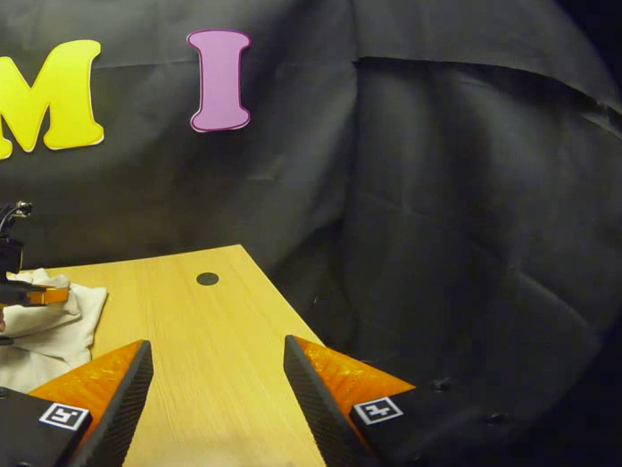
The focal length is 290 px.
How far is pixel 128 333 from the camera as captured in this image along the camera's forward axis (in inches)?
16.59

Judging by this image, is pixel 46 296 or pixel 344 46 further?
pixel 344 46

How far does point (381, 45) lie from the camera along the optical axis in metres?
0.653

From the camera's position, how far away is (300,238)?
898 mm

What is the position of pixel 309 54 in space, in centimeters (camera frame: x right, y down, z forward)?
(4.2, -58.7, 69.6)

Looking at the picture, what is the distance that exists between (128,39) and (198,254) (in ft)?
2.221

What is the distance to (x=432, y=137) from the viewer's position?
0.640 meters

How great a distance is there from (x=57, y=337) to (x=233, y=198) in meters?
0.591

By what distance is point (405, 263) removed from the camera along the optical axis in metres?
0.752

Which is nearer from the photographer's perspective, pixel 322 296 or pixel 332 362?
pixel 332 362

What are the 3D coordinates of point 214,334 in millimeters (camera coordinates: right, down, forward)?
(-165, 215, 479)

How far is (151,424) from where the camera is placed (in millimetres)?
271

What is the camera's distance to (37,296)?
288 mm

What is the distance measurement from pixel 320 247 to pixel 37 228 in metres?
0.855

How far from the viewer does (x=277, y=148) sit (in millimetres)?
773

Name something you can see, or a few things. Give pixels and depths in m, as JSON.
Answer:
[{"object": "table", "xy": [197, 385], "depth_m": 0.364}]

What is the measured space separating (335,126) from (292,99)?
154 mm

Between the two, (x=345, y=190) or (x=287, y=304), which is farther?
(x=345, y=190)
